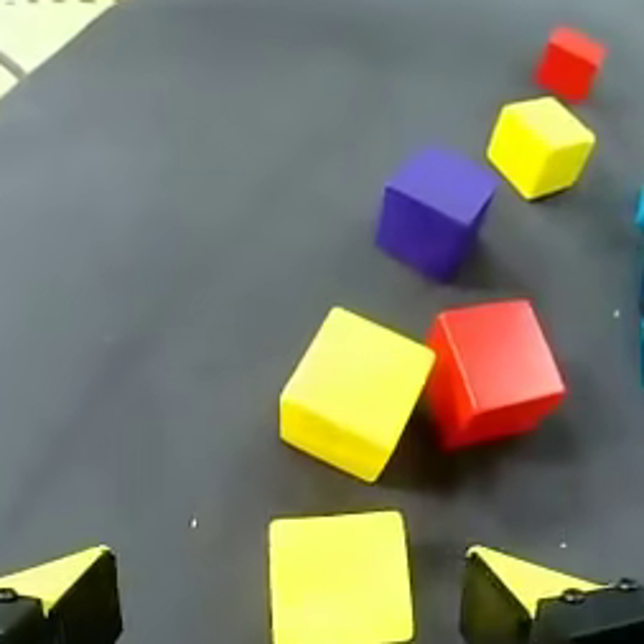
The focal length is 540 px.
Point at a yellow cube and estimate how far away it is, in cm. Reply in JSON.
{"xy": [352, 395], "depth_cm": 12.7}
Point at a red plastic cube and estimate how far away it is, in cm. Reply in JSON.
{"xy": [492, 385], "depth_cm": 13.1}
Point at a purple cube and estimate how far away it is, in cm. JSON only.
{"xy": [436, 199], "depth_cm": 15.9}
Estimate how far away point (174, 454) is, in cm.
15.2
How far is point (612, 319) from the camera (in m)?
0.178
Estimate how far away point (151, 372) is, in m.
0.164
